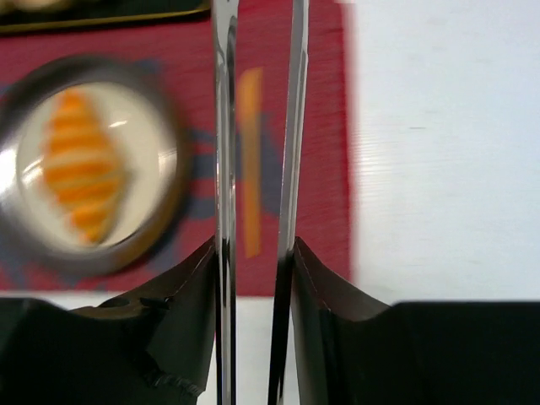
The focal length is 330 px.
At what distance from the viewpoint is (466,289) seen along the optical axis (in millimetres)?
310

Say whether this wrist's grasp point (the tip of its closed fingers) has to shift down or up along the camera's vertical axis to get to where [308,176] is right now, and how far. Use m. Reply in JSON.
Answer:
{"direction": "up", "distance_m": 0.047}

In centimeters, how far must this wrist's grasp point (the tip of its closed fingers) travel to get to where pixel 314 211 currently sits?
18.0

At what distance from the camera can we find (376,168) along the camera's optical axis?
324 mm

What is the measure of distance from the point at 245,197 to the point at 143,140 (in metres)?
0.118

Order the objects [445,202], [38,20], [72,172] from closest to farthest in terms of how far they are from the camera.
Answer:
[72,172]
[445,202]
[38,20]

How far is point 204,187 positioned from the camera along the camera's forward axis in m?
0.334

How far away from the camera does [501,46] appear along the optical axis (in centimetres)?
31.8

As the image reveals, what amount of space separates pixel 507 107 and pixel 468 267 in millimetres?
158

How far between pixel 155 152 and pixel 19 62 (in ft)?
0.646

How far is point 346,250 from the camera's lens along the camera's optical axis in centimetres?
31.7

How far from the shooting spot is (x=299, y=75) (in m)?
0.330

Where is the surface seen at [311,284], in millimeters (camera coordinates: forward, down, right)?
(91, 21, 11)

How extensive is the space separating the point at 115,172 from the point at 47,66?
13.7 centimetres

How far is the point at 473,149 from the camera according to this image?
31.6 cm

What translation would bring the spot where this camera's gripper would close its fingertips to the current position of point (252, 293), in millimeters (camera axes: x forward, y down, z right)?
(176, 68, -11)

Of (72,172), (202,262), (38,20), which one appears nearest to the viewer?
(202,262)

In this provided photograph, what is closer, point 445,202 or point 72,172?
point 72,172

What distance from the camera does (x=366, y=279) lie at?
32.0 centimetres

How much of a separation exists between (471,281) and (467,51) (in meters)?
0.224

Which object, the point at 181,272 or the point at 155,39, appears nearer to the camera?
the point at 181,272

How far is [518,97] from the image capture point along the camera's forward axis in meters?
0.314

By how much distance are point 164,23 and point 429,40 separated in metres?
0.274

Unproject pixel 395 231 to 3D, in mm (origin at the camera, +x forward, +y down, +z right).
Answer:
(319, 23, 121)

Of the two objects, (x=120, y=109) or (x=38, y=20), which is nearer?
(x=120, y=109)

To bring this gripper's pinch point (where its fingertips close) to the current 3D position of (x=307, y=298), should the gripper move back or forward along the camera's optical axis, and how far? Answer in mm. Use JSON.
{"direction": "back", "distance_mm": 68}

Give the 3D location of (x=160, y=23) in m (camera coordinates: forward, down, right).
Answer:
(0.347, -0.196, -0.116)
